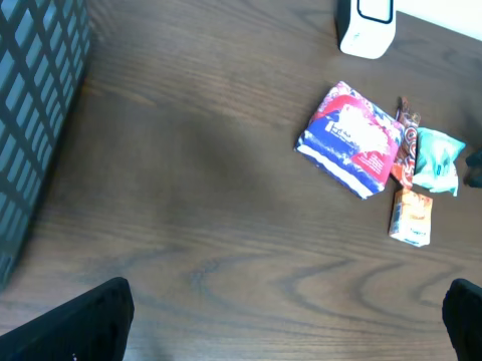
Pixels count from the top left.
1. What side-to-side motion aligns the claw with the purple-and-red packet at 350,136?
Right 9.1 cm
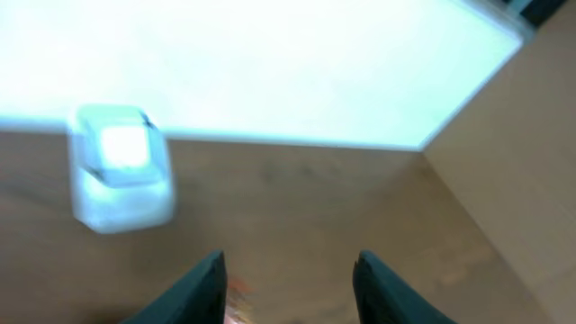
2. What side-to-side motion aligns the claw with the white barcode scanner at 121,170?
Left 19.0 cm
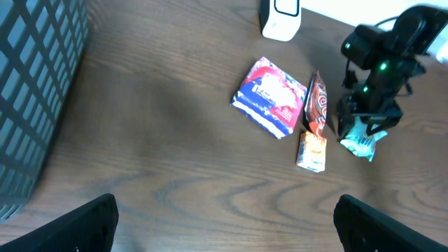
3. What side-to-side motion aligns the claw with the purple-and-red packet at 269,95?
Right 9.1 cm
